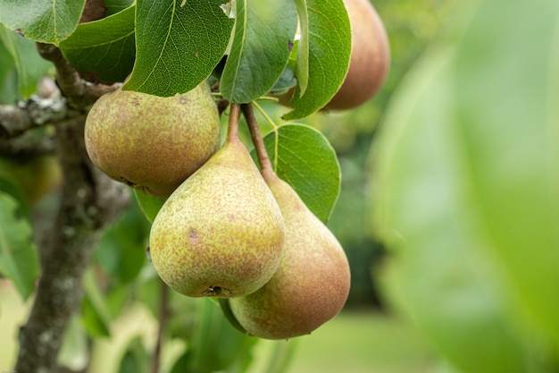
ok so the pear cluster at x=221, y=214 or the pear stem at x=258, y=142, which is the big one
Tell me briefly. The pear cluster wins.
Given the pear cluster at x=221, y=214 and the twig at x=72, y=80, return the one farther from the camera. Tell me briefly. Looks like the twig.
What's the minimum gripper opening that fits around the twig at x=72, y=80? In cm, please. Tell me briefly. About 1.3 cm, judging by the image.
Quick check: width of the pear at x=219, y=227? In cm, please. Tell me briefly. Roughly 5.6 cm.
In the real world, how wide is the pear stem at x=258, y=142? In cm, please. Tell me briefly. It measures about 0.6 cm.
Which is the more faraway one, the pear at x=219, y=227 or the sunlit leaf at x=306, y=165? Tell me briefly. Probably the sunlit leaf.
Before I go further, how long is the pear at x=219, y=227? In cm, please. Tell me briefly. 8.6 cm, roughly.
